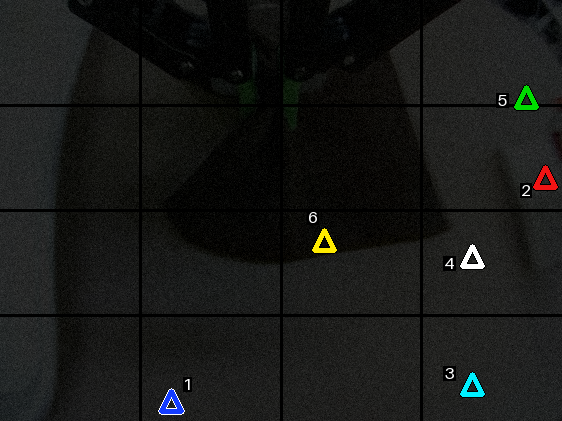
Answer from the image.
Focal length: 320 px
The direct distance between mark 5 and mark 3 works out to 33.6cm.
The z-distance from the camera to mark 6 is 15.8cm.
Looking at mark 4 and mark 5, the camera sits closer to mark 4.
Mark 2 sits 20.2cm from the camera.
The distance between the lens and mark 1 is 11.6cm.
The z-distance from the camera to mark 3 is 15.7cm.
